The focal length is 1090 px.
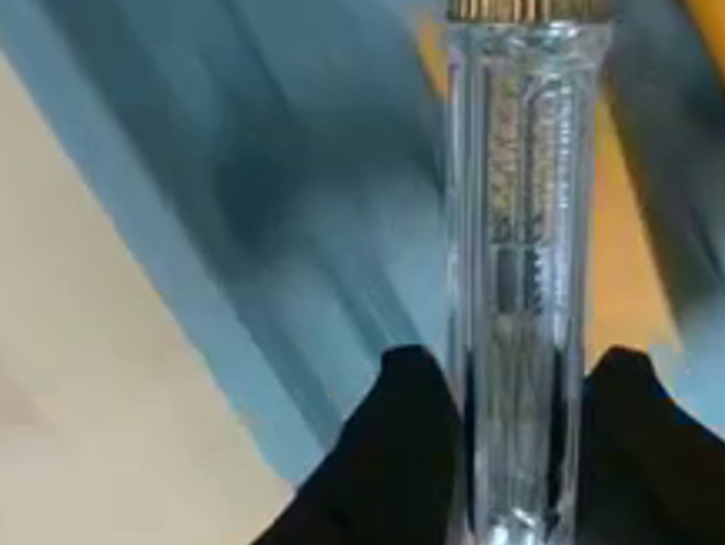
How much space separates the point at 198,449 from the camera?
6.46 inches

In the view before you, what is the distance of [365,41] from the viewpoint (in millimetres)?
117

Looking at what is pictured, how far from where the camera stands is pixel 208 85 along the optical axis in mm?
124

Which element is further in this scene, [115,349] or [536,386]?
[115,349]

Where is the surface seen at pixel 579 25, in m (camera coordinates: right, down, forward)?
(0.019, -0.021, 0.091)

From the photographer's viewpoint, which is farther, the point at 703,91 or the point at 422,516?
the point at 703,91

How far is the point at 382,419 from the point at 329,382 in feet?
0.16

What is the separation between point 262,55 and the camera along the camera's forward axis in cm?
12.6

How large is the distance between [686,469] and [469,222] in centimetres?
3.0

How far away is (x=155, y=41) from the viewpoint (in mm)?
120

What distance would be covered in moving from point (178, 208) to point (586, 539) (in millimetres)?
56

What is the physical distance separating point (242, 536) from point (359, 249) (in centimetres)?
6.6

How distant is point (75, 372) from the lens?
155mm

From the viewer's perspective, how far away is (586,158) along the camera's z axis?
0.10 meters

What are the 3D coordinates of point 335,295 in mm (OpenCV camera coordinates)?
(-3, 3, 131)

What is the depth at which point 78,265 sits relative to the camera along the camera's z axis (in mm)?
146

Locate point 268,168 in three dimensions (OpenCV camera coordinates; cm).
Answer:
(-1.1, -1.2, 12.8)

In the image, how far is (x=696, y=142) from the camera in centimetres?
12.6

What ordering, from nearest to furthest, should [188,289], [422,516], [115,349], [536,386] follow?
1. [422,516]
2. [536,386]
3. [188,289]
4. [115,349]

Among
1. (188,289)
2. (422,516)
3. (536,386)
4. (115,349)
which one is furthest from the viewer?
(115,349)

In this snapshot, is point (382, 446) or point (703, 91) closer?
point (382, 446)

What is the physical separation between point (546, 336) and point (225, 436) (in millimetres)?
79

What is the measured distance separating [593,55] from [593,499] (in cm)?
3.8
